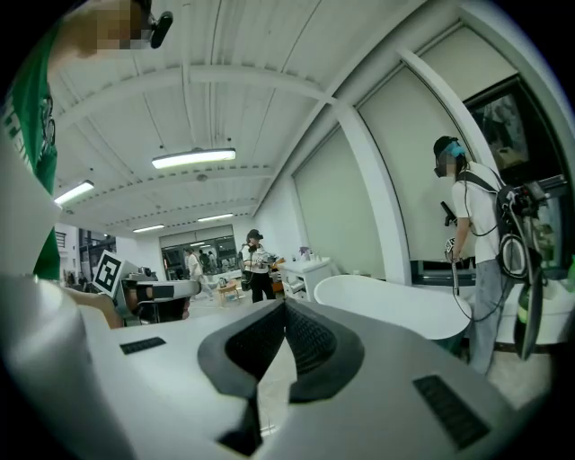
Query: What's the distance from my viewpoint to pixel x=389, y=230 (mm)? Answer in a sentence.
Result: In this image, the depth of pixel x=389, y=230 is roughly 1095 mm.
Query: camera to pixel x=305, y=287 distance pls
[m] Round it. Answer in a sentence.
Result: From the viewpoint of this photo, pixel x=305, y=287 is 1.77 m away.
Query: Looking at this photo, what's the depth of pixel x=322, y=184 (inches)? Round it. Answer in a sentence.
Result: Pixel x=322, y=184 lies at roughly 81 in from the camera.
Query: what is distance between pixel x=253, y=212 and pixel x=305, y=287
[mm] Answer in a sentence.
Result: distance from pixel x=253, y=212 to pixel x=305, y=287 is roughly 3934 mm
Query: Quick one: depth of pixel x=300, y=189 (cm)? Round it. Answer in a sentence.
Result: The distance from the camera to pixel x=300, y=189 is 265 cm.
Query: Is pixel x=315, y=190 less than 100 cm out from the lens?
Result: No.
